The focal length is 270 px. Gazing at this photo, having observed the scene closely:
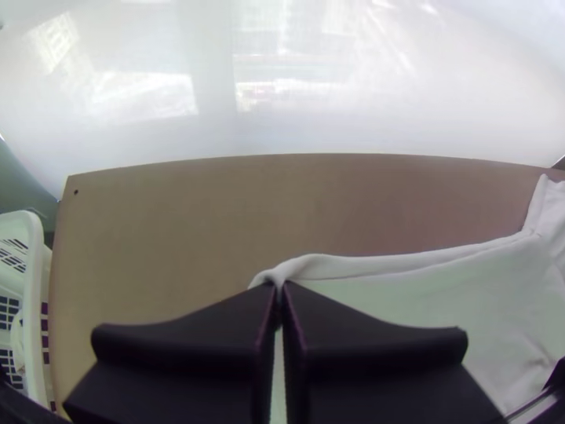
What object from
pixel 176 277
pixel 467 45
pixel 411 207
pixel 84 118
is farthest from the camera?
pixel 84 118

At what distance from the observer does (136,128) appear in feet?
1.611

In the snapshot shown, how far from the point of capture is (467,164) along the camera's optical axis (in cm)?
31.5

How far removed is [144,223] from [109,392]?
24.6 centimetres

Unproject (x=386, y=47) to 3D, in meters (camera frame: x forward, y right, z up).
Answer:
(0.393, 0.186, 0.294)

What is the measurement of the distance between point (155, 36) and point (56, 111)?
287 millimetres

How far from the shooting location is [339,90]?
48.5 cm

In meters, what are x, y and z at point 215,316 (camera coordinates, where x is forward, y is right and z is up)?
(0.063, -0.017, -0.026)

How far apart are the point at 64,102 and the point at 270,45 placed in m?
0.415

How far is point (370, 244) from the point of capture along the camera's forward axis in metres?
0.257

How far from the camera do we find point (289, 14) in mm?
332

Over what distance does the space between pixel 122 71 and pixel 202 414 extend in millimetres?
506

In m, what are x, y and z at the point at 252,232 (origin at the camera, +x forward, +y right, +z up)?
(0.254, -0.028, -0.020)

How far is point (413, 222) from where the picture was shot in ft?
0.889

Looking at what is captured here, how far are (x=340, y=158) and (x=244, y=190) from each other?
0.114 metres

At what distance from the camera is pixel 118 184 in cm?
26.6

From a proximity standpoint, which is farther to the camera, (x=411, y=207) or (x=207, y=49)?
(x=207, y=49)

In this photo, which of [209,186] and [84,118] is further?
[84,118]

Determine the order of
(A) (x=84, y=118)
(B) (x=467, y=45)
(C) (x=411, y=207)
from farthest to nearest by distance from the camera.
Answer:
(A) (x=84, y=118), (B) (x=467, y=45), (C) (x=411, y=207)

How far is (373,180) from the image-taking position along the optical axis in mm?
288

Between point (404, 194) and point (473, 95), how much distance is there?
0.443 m

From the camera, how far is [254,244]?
250mm

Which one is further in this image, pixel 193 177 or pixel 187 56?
pixel 187 56
